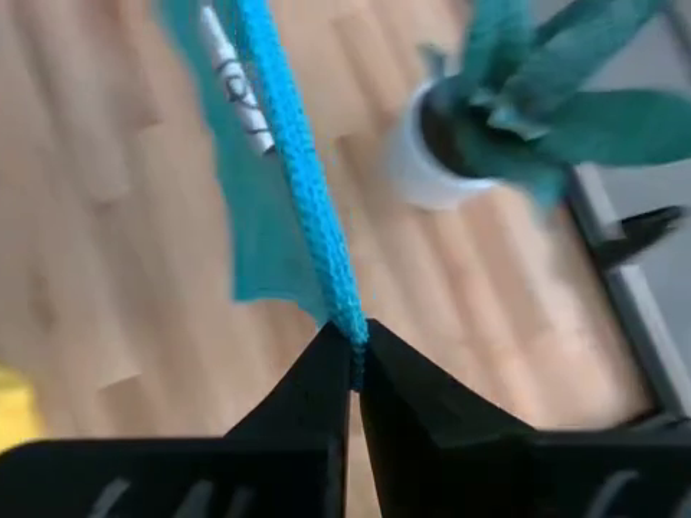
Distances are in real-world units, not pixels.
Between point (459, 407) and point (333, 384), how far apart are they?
19 millimetres

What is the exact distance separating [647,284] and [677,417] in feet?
0.40

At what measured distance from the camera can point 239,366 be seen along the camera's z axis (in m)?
0.38

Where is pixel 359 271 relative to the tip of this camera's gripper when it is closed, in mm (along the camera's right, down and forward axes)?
(8, -8, 300)

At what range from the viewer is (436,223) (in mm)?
431

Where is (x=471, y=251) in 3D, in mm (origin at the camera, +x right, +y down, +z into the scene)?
(114, -7, 434)

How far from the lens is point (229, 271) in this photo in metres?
0.39

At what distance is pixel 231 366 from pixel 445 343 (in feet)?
0.61

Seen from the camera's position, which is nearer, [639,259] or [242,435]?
[242,435]

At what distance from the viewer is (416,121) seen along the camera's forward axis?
365mm

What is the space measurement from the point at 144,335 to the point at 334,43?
31.2 cm

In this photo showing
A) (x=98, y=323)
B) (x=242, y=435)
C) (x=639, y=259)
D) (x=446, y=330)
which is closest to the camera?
(x=242, y=435)

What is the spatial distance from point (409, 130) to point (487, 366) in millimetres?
216

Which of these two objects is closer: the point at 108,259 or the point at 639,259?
the point at 108,259

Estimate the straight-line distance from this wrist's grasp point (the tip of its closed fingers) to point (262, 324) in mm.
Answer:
288

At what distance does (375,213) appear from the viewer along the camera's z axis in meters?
0.42

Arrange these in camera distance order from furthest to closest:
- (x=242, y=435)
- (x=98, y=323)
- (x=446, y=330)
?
(x=446, y=330) → (x=98, y=323) → (x=242, y=435)

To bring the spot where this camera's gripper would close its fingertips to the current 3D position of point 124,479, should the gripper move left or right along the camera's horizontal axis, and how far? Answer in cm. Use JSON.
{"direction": "left", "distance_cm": 2.0}

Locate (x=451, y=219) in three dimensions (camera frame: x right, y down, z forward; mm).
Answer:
(96, -36, 434)

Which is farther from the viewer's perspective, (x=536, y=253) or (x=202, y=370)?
(x=536, y=253)

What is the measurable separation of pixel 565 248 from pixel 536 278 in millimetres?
43

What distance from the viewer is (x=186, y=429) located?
0.36m

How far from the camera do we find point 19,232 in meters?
0.36

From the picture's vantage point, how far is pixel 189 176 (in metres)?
0.39

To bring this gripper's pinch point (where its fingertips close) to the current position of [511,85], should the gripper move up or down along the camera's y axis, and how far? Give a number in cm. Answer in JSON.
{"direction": "up", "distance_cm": 13.2}

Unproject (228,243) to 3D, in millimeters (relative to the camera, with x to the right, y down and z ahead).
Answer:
(-100, -13, 390)

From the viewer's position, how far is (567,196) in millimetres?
461
